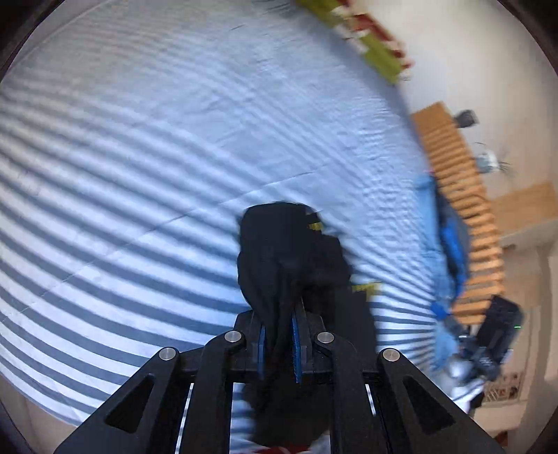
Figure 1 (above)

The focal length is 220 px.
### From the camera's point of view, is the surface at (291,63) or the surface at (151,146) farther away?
Comparing the surface at (291,63) and the surface at (151,146), the more distant object is the surface at (291,63).

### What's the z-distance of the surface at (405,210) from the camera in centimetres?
Measured from the camera, the surface at (405,210) is 52.9 cm away.

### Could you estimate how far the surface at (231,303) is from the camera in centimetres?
The surface at (231,303) has a depth from the camera of 21.0 cm.

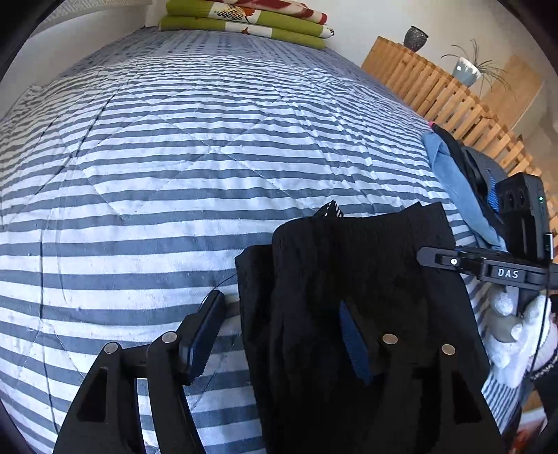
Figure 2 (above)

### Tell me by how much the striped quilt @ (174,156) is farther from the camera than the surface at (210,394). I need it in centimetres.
Compared with the surface at (210,394), the striped quilt @ (174,156) is farther from the lens by 7.2 cm.

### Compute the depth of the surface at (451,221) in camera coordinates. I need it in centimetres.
Seen from the camera, the surface at (451,221) lies at a depth of 25.5 cm.

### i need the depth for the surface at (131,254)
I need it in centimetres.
From where the picture was taken, the surface at (131,254) is about 11.3 cm away.

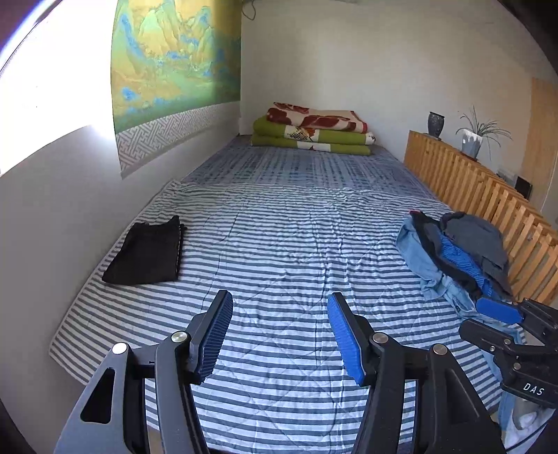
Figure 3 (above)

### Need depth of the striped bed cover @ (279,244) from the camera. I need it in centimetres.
The distance from the camera to the striped bed cover @ (279,244) is 63.5 cm.

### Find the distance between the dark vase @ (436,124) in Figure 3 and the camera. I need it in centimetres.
From the lens, the dark vase @ (436,124) in Figure 3 is about 105.2 cm away.

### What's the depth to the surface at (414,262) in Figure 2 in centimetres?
Measured from the camera, the surface at (414,262) in Figure 2 is 16.5 cm away.

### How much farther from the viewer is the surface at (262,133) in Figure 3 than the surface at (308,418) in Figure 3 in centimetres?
The depth gap between the surface at (308,418) in Figure 3 and the farther surface at (262,133) in Figure 3 is 124.2 cm.

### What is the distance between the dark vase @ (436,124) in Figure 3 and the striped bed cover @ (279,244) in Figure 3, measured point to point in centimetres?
Measured point to point, the dark vase @ (436,124) in Figure 3 and the striped bed cover @ (279,244) in Figure 3 are 144.1 cm apart.

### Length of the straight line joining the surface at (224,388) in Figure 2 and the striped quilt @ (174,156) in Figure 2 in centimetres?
Measured in 3D, the distance from the surface at (224,388) in Figure 2 to the striped quilt @ (174,156) in Figure 2 is 17.7 cm.

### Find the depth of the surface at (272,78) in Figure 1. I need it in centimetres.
The surface at (272,78) in Figure 1 is at a depth of 34.3 cm.

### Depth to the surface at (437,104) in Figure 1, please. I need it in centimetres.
The surface at (437,104) in Figure 1 sits 102.2 cm from the camera.

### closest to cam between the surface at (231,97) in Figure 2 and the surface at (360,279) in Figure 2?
Checking the surface at (231,97) in Figure 2 against the surface at (360,279) in Figure 2, the one with less depth is the surface at (360,279) in Figure 2.

